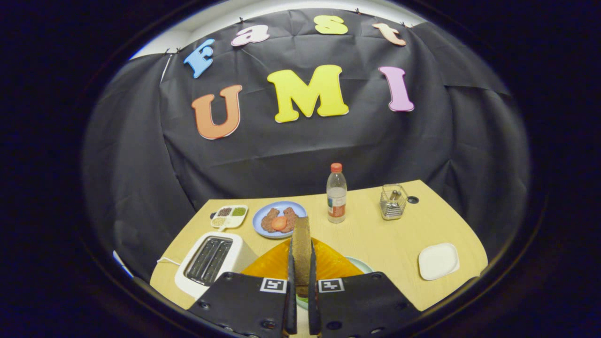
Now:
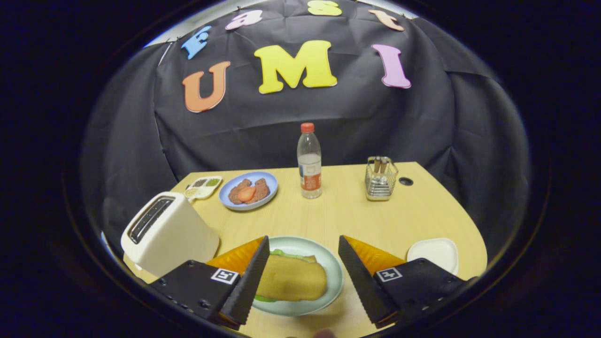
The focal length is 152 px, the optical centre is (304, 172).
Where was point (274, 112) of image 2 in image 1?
[292, 141]
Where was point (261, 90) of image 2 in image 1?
[277, 119]
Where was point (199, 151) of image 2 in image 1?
[215, 178]
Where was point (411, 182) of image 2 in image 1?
[417, 200]
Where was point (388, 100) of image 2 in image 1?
[394, 124]
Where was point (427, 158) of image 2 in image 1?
[429, 173]
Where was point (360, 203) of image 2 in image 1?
[378, 223]
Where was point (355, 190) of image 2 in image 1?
[372, 212]
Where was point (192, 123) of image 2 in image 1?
[207, 150]
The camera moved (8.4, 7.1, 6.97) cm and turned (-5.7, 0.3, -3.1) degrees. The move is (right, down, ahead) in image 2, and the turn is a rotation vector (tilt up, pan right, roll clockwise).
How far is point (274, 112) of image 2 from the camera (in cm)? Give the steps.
In image 1: (292, 141)
Lens distortion: too large to triangulate
Depth ≈ 64.9 cm
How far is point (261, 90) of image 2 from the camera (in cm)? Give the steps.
In image 1: (277, 119)
Lens distortion: too large to triangulate
Depth ≈ 59.6 cm
